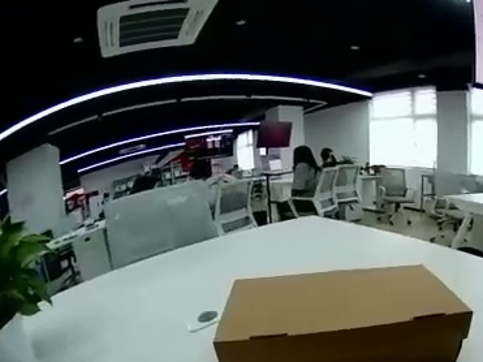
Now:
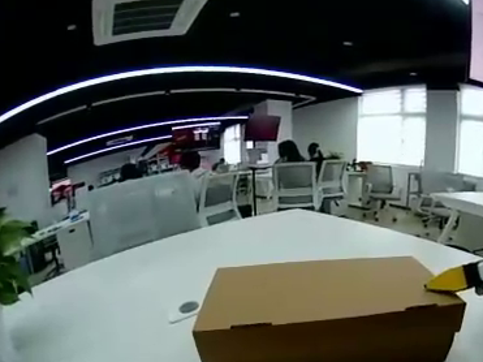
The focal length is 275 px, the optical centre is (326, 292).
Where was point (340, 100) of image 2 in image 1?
[351, 104]
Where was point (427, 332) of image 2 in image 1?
[436, 340]
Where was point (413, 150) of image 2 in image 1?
[425, 152]
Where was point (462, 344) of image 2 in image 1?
[472, 350]
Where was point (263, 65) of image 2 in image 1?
[272, 72]
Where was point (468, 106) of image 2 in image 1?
[477, 106]
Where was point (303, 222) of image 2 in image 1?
[318, 229]
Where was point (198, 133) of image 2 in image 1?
[211, 141]
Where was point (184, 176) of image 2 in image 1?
[197, 186]
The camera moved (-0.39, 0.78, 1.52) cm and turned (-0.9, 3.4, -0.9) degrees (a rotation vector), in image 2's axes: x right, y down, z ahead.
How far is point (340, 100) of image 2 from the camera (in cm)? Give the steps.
In image 1: (351, 104)
Lens distortion: too large to triangulate
Depth by eye ≈ 530.0 cm
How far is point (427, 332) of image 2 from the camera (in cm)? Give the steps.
In image 1: (436, 340)
Lens distortion: too large to triangulate
Depth by eye ≈ 30.1 cm
